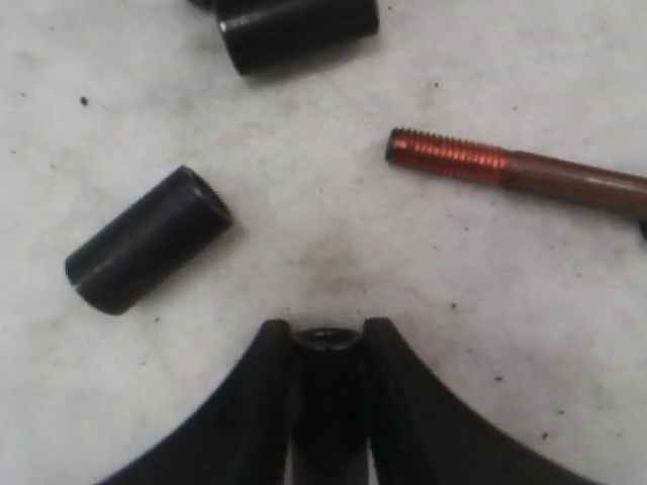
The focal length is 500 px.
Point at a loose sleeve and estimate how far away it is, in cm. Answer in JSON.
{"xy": [148, 241], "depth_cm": 9.8}
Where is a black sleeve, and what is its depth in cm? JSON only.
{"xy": [326, 388], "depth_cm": 10.3}
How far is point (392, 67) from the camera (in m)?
0.108
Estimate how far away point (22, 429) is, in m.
0.118
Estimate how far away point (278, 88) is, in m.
0.109
